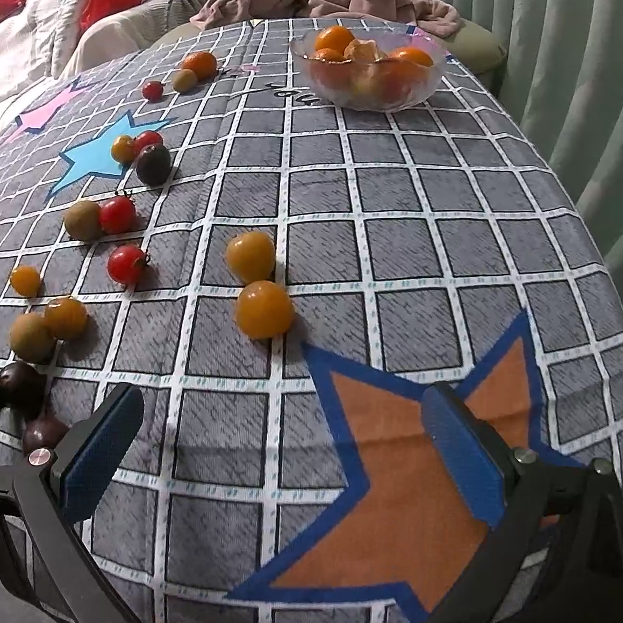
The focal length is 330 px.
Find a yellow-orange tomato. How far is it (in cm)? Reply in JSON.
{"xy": [263, 306], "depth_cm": 12.3}
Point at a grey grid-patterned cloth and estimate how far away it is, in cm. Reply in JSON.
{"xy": [416, 228], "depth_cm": 15.7}
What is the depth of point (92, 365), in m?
0.135
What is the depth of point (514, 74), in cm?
54.1
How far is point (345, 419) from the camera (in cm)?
11.3
